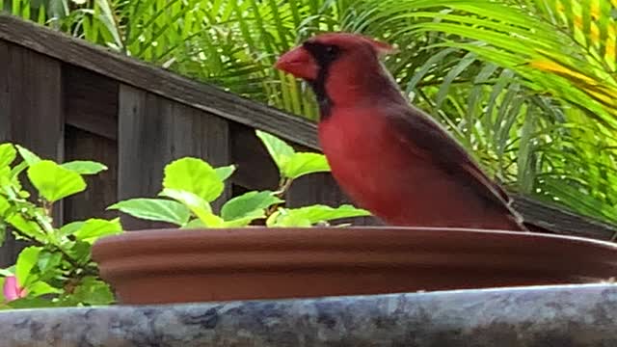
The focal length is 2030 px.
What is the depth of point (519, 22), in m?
1.385
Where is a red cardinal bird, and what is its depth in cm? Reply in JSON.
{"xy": [390, 141], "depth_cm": 97.3}
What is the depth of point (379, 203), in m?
0.969
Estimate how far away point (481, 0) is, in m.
1.402
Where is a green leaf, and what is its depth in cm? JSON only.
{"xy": [316, 215], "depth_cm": 103.5}
